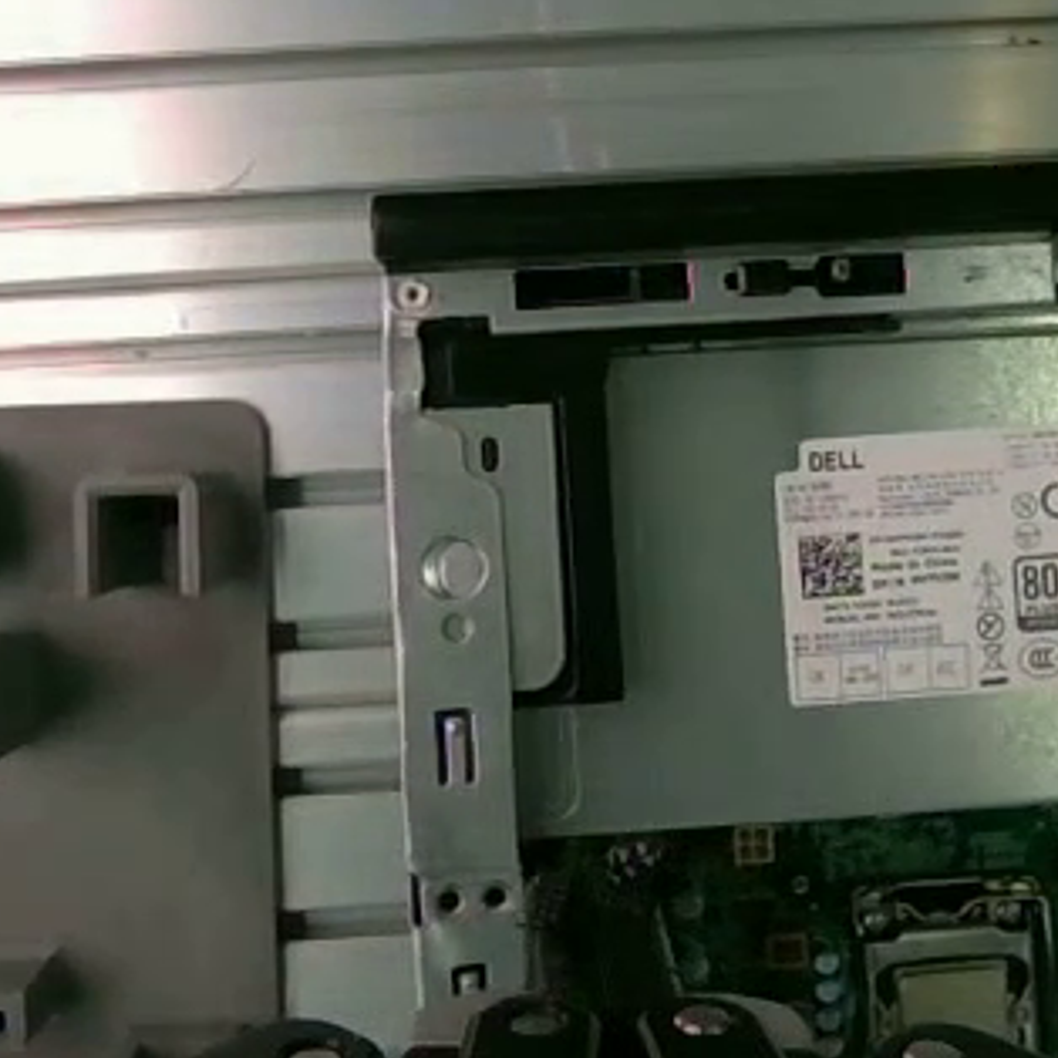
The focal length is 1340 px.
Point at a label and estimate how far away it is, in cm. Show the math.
Pixel: (958, 561)
Opposite edges: (1006, 432), (1025, 684)
Apparent size = √((1025 - 1006)² + (684 - 432)²) = 253 px
Physical size ≈ 4.1 cm
Distance = focal length × physical size / apparent size = 1340 × 4.1 / 253 = 21.7 cm
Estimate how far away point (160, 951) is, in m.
0.360
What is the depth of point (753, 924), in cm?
34.9
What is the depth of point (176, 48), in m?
0.374
